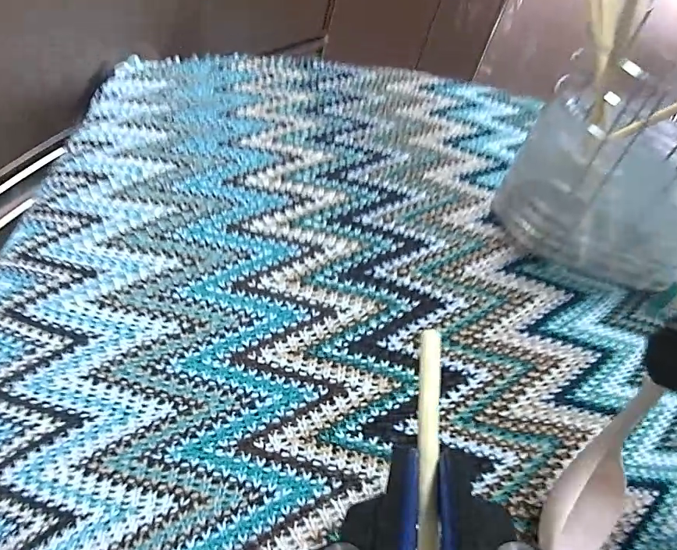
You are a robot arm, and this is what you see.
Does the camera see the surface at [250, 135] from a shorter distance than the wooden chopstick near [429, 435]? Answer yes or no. No.
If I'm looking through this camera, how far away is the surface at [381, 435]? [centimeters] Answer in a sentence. Measured from the camera, the surface at [381, 435] is 18.8 cm away.
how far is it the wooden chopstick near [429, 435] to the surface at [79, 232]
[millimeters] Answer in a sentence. The vector from the wooden chopstick near [429, 435] to the surface at [79, 232] has a length of 218 mm.
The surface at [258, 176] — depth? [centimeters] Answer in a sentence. The depth of the surface at [258, 176] is 28.4 cm.
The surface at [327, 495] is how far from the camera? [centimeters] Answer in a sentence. The depth of the surface at [327, 495] is 16.9 cm.
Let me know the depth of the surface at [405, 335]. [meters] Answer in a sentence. The estimated depth of the surface at [405, 335] from the camera is 0.223 m.
